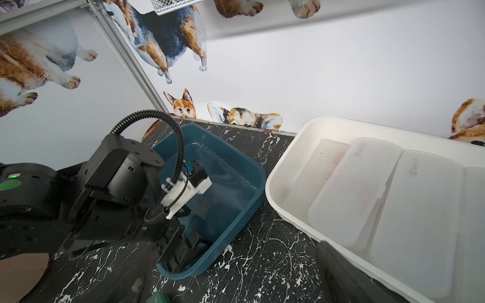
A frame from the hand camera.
Prompt: Is my hand over to the right of the white box @ (277,188)? Write 1 for yes and 0 for no.
Response: 0

Prompt: In the photo, does the frosted white cases @ (354,188) need to be moved right or left to come in line with the stationary gripper?
Response: left

